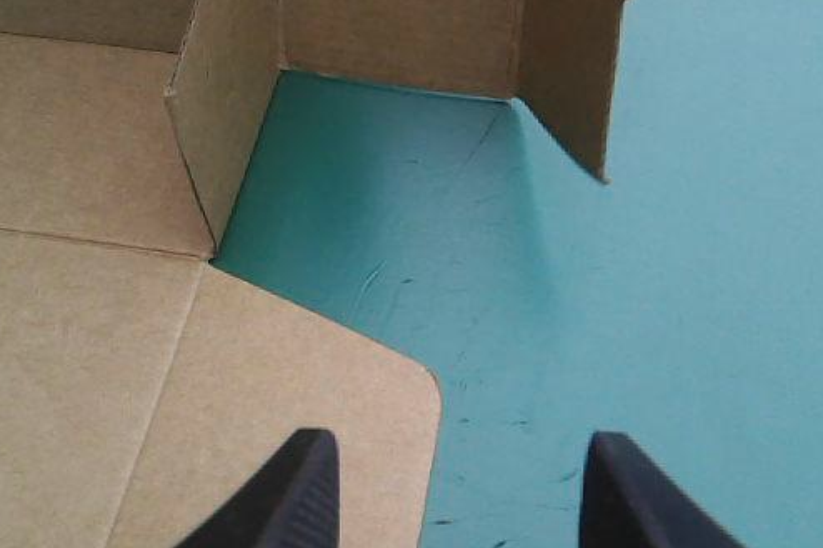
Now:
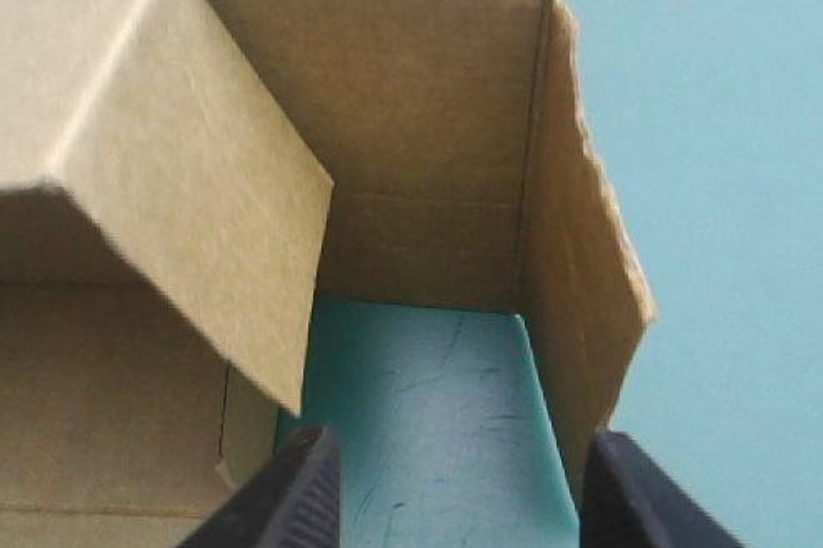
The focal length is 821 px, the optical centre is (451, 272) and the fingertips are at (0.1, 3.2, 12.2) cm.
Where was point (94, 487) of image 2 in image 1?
[39, 213]
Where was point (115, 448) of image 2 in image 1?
[68, 182]
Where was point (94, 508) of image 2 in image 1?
[35, 231]
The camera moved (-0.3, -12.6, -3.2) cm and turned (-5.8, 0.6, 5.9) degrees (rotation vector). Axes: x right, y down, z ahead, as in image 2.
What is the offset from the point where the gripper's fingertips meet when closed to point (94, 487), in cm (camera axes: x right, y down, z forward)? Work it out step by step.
Same point in image 1: (39, 213)
Lens distortion: small
Corrected for the turn = (39, 213) rotated by (5.8, -0.6, -5.9) degrees = (16, 172)
Shift in y = 172 - 487 = -315 px
Pixels from centre = 172 - 272 = -100 px
Depth = (focal length * move down - pixels from centre * move ahead) / shift = (821 * (-12.6) - (-100) * (-3.2)) / (-315) = (-10344.6 - 320) / (-315) = -10664.6 / (-315) = 33.9 cm
Right of the camera: about -14.6 cm
Down from the camera: about 8.8 cm
Offset = (right, down, depth) - fingertips = (-14.6, 8.8, 33.9) - (0.1, 3.2, 12.2) = (-14.7, 5.6, 21.7) cm
Between the fingers? no
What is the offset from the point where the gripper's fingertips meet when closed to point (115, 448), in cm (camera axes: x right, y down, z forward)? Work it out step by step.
Same point in image 1: (68, 182)
Lens distortion: small
Corrected for the turn = (68, 182) rotated by (5.8, -0.6, -5.9) degrees = (40, 138)
Shift in y = 138 - 448 = -310 px
Pixels from centre = 138 - 272 = -134 px
Depth = (focal length * move down - pixels from centre * move ahead) / shift = (821 * (-12.6) - (-134) * (-3.2)) / (-310) = (-10344.6 - 428.8) / (-310) = -10773.4 / (-310) = 34.8 cm
Right of the camera: about -14.1 cm
Down from the camera: about 7.4 cm
Offset = (right, down, depth) - fingertips = (-14.1, 7.4, 34.8) - (0.1, 3.2, 12.2) = (-14.2, 4.2, 22.6) cm
Between the fingers? no
